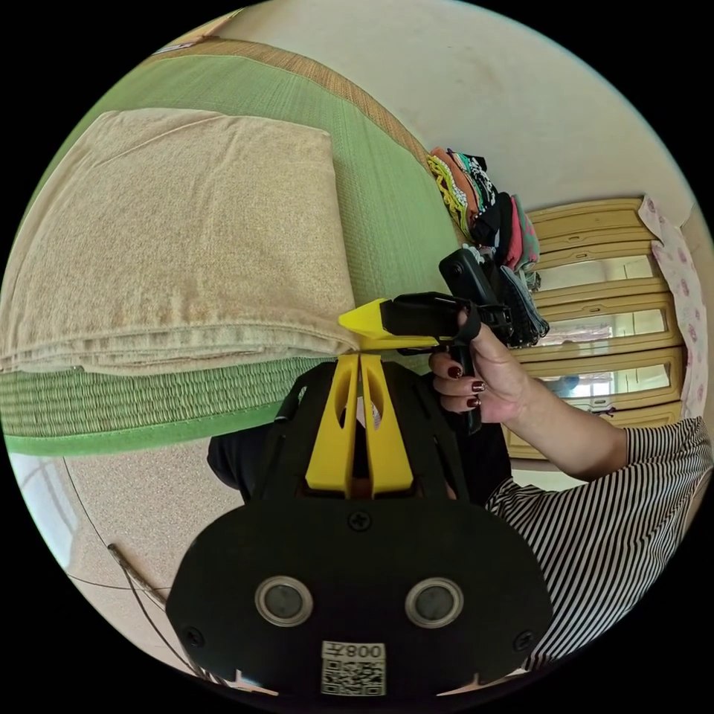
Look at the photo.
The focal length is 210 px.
Does pixel [224, 460] lie beyond 50 centimetres of the camera? Write 1 for yes and 0 for no. 0
Is pixel [181, 433] less than 27 centimetres out from the lens? Write 1 for yes and 0 for no. 1
Now determine: pixel [532, 332] or pixel [324, 454], which is farther from the camera? pixel [532, 332]
Quick one: pixel [500, 262] or pixel [251, 399], which is farther out from the camera? pixel [500, 262]
Estimate how far from the lens pixel [507, 276] is. (Unit: centimetres) around 107.0 centimetres
